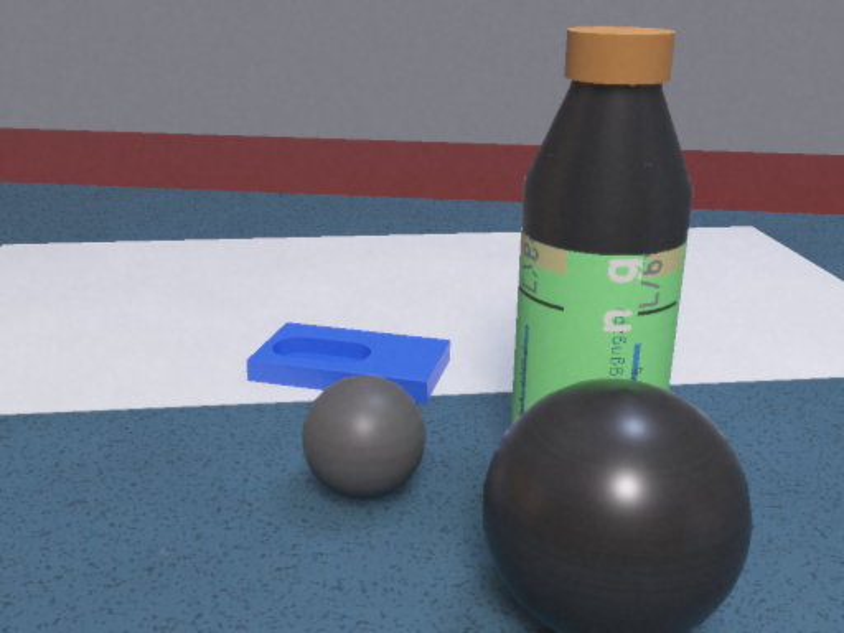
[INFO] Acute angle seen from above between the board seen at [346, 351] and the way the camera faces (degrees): 76°
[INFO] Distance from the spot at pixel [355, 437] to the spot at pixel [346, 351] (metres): 0.12 m
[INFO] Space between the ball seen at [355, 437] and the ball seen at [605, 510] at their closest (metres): 0.04 m
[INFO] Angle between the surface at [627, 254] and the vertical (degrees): 1°
